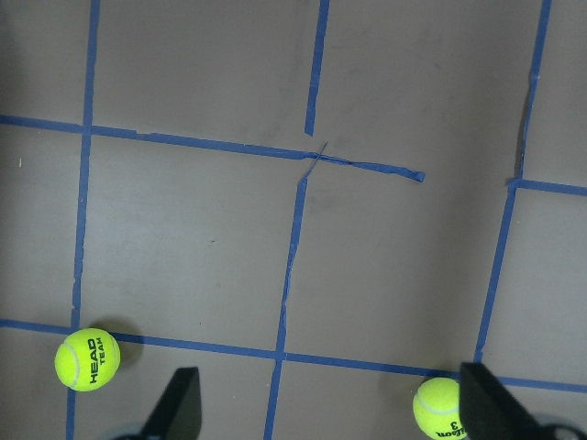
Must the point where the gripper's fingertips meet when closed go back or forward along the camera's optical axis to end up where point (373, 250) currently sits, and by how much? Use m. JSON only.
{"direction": "forward", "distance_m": 0.332}

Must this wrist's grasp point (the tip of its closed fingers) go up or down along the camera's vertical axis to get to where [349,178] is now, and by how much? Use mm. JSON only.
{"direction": "up", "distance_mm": 107}

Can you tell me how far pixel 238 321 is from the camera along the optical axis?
1.653 ft

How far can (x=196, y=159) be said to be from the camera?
47.6cm

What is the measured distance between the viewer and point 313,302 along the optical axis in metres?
0.501

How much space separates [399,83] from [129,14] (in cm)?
29.9

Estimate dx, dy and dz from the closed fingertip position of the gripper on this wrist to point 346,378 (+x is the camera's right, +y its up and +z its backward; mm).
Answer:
(50, -132, -354)

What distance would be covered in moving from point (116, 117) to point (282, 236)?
8.87 inches

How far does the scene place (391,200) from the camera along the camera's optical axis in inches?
19.04

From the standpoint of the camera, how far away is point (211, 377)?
514 mm

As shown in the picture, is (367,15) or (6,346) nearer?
(367,15)

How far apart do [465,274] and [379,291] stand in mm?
102

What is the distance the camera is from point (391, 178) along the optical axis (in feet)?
1.575

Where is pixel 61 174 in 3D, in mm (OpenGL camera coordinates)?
(-261, 53, -477)

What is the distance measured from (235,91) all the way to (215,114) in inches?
1.31

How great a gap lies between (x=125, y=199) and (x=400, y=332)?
35.5cm

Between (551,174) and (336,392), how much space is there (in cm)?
35.7

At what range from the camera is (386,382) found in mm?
516

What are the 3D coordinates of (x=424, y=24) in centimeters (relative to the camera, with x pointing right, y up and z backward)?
(13.9, 21.2, -45.6)

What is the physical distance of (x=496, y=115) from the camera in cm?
47.1

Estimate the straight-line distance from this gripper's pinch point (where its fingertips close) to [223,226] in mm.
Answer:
344

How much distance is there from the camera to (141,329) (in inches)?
19.86

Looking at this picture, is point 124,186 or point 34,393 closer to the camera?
point 124,186

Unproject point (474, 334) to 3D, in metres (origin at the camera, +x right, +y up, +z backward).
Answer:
(0.215, -0.135, -0.508)

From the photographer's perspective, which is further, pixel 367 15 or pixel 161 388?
pixel 161 388
